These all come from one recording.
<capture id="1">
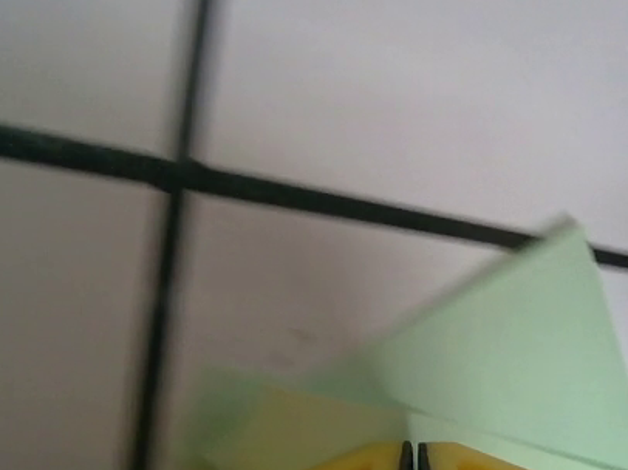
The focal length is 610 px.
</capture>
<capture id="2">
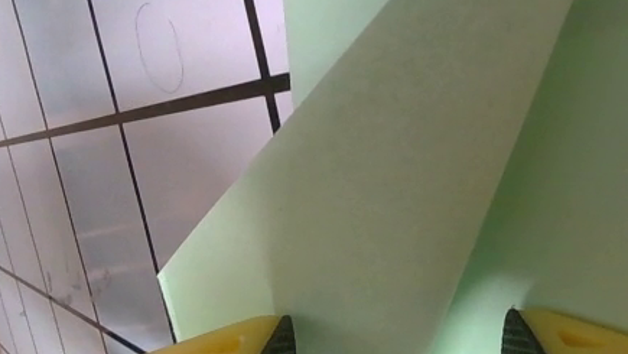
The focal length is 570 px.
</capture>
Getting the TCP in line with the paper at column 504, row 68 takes one centimetre to the right and five centimetres up.
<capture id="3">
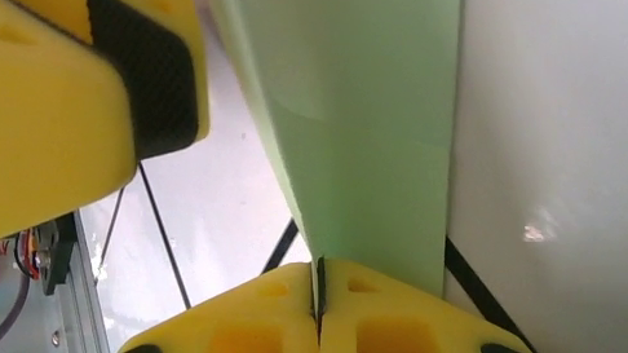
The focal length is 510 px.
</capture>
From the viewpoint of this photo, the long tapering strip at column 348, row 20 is nine centimetres away.
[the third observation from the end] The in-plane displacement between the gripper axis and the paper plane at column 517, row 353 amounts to two centimetres to the right and one centimetre up.
